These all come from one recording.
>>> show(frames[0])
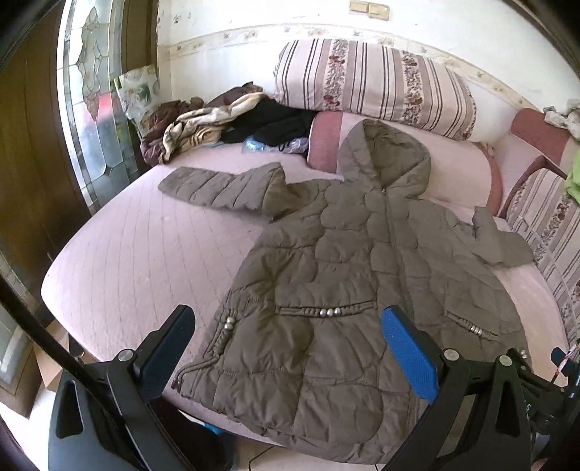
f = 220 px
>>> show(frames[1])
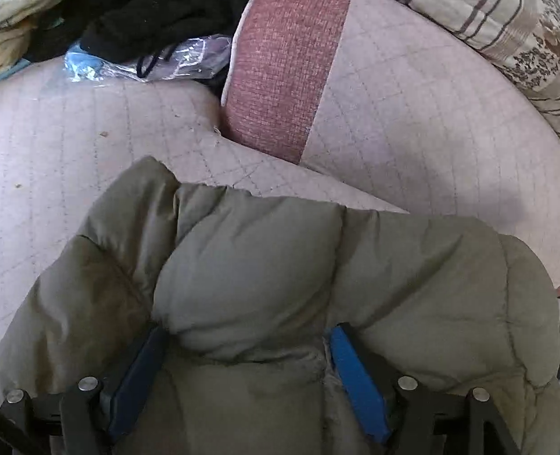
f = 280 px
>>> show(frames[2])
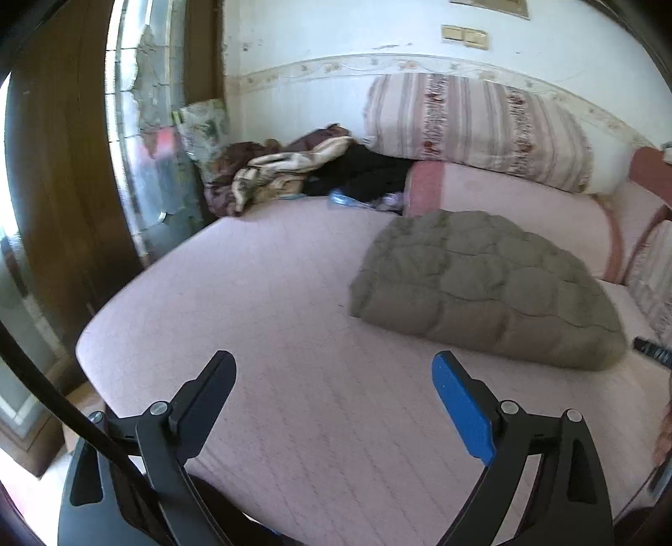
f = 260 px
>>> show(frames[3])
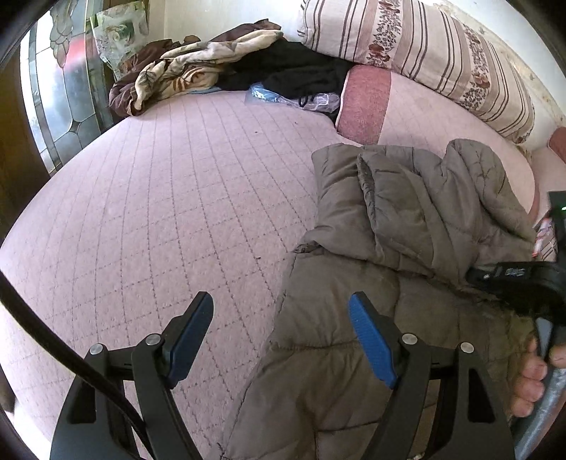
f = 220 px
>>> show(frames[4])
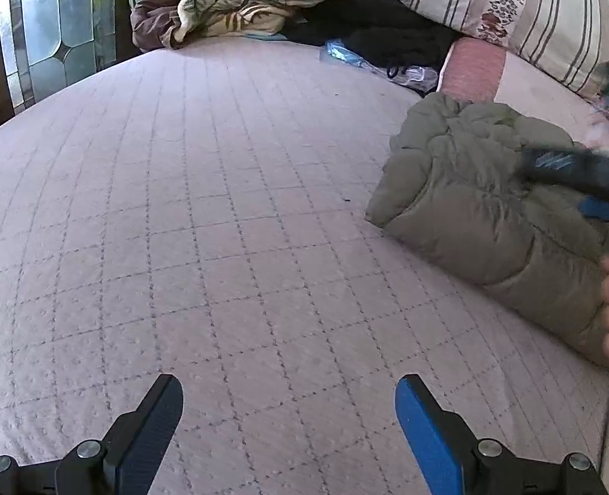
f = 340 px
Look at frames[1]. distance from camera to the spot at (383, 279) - 12 cm
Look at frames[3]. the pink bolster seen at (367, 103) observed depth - 42 cm
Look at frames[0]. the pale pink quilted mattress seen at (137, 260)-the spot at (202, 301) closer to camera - the spot at (202, 301)
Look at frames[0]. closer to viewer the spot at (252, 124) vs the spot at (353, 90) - the spot at (353, 90)
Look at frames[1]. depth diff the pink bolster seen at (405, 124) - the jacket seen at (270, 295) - 13 cm
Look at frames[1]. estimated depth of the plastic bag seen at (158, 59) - 27 cm
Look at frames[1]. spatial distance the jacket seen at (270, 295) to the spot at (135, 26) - 35 cm
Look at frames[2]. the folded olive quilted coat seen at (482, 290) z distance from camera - 29 cm
